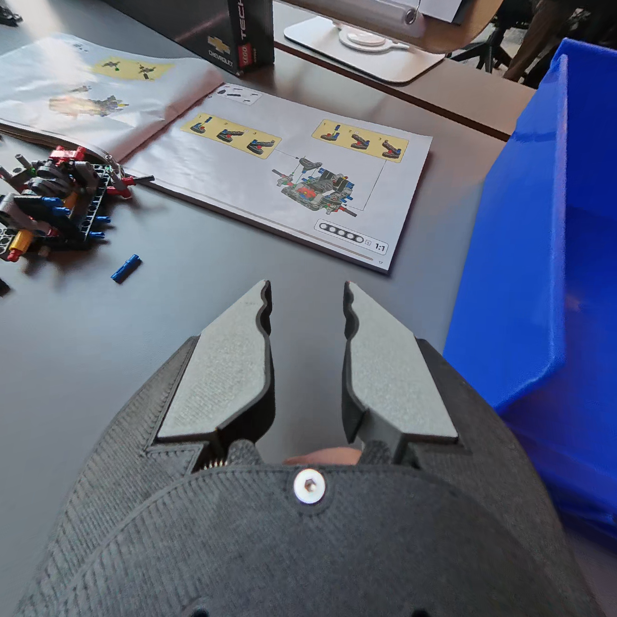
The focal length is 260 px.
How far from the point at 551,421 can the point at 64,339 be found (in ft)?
1.022

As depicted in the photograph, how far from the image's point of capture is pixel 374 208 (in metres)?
0.234

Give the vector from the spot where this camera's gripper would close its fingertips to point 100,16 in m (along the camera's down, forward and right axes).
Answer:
(-0.429, 0.240, -0.316)

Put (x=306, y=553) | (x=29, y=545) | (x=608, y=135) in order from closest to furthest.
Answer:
(x=306, y=553) < (x=29, y=545) < (x=608, y=135)

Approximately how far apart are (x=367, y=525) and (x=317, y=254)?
18.7 cm

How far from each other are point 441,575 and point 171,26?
57.4cm

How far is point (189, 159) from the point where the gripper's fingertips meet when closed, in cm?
19.6

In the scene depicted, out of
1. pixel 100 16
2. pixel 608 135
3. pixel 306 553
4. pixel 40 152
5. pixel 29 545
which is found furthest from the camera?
pixel 100 16

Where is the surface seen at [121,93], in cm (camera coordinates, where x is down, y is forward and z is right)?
(-23.8, 28.7, -20.6)

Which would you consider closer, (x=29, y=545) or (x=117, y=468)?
(x=117, y=468)

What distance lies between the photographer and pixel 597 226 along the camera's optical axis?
248 mm

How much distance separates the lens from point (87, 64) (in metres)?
0.322

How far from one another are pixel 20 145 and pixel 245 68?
0.862 ft

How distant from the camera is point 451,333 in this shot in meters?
0.178

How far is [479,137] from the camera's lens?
31.1cm

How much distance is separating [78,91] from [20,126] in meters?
0.083

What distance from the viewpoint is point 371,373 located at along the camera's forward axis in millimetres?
79

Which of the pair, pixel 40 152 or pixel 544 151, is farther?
pixel 40 152

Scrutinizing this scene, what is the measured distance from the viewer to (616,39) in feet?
3.573

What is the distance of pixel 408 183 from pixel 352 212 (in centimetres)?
7.3

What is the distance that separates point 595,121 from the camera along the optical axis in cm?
21.2

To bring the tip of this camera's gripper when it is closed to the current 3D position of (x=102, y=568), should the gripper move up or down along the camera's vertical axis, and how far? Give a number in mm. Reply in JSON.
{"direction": "down", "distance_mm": 54}

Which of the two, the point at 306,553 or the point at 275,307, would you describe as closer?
the point at 306,553

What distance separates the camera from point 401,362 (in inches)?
3.28

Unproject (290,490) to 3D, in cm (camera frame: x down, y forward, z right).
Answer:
(3.5, 4.9, -0.4)

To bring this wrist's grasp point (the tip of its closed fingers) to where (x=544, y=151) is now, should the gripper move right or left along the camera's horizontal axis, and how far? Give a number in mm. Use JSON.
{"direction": "right", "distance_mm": 125}

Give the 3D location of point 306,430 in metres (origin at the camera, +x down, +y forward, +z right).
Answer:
(0.071, 0.151, -0.001)
